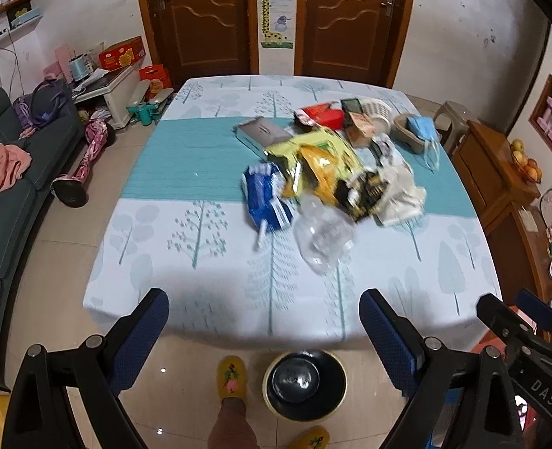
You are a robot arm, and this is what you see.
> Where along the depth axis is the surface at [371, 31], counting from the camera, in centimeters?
Close to 150.7 cm.
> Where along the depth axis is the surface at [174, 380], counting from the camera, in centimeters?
Close to 72.0 cm.
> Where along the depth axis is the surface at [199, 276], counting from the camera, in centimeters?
Close to 28.9 cm.
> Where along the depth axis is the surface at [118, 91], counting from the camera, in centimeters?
Close to 132.8 cm.
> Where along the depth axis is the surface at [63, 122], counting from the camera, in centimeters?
Close to 106.2 cm.
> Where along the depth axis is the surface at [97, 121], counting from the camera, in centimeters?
Close to 124.6 cm.
